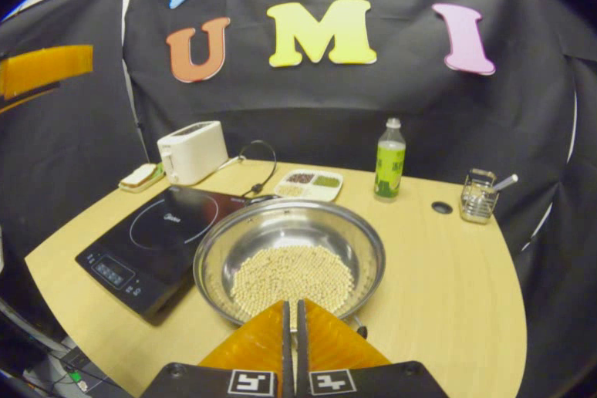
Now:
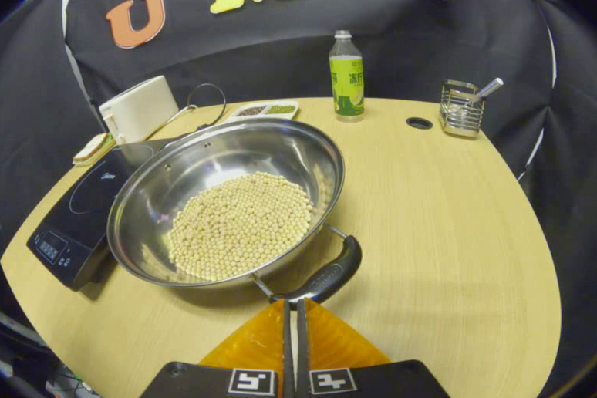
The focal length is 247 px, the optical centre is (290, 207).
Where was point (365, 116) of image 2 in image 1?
[399, 197]
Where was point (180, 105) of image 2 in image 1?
[230, 153]
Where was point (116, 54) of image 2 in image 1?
[172, 83]
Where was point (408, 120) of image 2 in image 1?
[433, 204]
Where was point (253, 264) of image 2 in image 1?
hidden
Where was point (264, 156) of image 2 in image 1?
[322, 234]
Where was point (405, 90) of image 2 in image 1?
[434, 170]
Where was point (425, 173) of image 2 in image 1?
[439, 256]
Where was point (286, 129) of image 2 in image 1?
[344, 217]
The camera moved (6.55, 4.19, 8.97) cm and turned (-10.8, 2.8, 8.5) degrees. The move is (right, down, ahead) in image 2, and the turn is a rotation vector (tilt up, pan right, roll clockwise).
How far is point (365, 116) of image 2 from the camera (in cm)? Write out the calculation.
Match in image 1: (399, 197)
Lens distortion: too large to triangulate
Estimated depth ≈ 47.3 cm
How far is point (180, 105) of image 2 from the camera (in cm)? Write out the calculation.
Match in image 1: (230, 153)
Lens distortion: too large to triangulate
Estimated depth ≈ 76.0 cm
